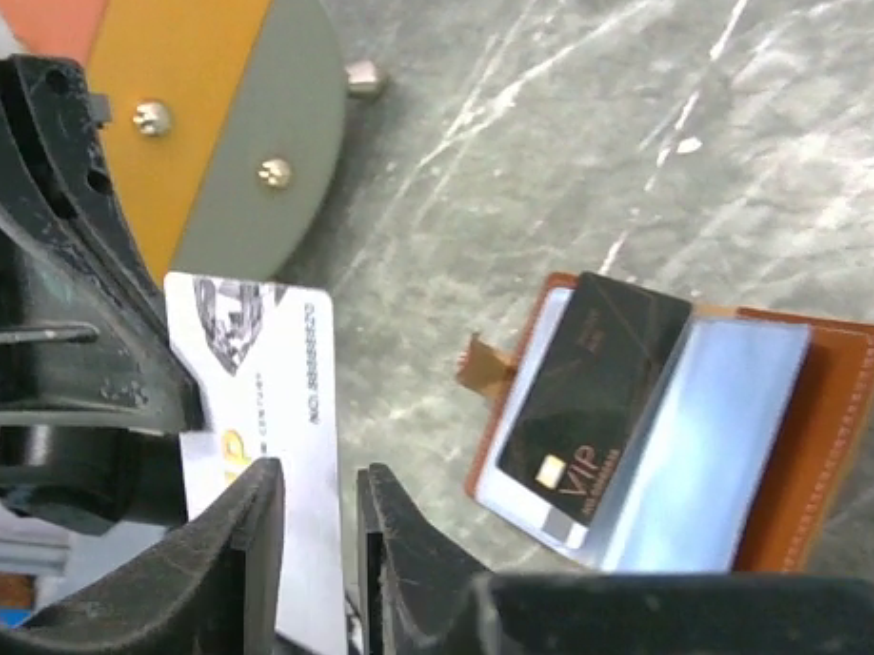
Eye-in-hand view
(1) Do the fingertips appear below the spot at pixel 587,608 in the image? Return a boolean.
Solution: false
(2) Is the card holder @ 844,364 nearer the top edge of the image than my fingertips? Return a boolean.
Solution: true
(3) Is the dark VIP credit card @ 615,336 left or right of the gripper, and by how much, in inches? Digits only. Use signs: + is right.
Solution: 3.9
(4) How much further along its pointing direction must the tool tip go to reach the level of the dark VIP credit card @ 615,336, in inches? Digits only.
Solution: 4.1
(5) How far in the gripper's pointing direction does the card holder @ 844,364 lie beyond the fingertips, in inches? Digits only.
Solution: 1.6
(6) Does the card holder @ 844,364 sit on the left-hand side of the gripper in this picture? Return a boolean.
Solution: false
